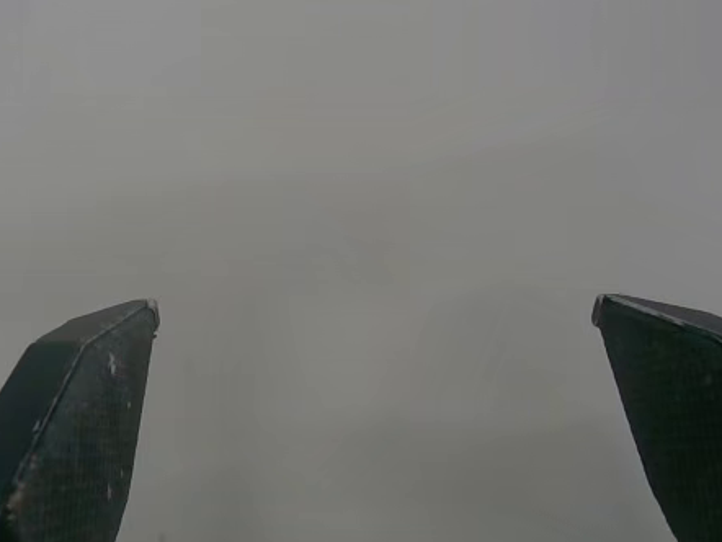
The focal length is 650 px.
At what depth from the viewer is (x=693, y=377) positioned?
80 millimetres

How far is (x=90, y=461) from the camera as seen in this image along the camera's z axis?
6.9 centimetres

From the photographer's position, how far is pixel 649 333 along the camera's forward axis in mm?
90

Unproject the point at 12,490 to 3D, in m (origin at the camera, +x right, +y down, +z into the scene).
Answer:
(-0.031, 0.020, 0.054)

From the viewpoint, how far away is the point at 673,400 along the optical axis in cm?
8.4

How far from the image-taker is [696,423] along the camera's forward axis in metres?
0.080

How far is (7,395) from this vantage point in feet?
0.208

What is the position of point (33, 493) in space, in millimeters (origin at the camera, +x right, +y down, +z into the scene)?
(-30, 21, 57)

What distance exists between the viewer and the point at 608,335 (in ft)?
0.336

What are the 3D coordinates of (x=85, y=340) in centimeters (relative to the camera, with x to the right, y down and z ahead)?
(-3.2, 0.8, 7.2)

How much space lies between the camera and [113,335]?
0.261ft

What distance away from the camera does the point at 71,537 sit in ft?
0.208
